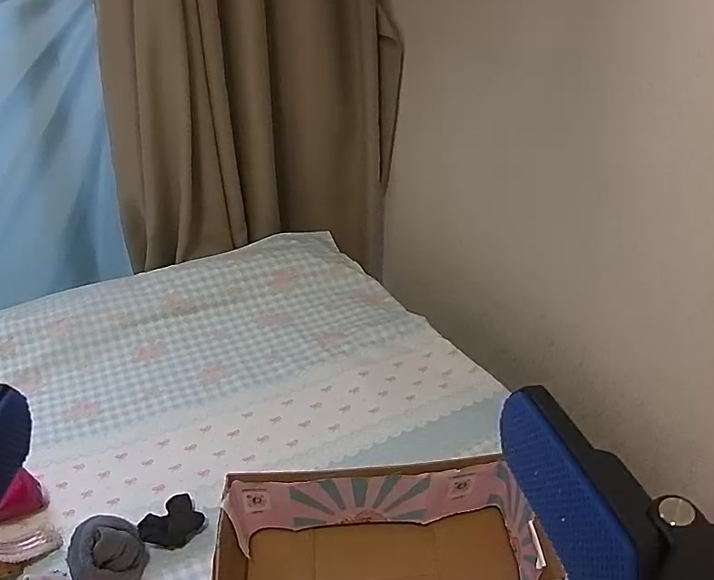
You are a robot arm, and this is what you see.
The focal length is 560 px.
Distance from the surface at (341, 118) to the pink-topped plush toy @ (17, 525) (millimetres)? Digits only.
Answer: 1033
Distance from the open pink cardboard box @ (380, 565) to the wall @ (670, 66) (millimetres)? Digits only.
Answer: 712
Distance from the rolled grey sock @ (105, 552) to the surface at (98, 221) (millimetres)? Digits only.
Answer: 886
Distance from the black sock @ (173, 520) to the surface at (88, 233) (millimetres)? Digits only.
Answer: 835
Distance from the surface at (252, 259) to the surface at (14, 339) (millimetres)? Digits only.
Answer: 474
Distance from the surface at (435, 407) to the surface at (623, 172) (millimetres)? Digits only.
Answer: 437
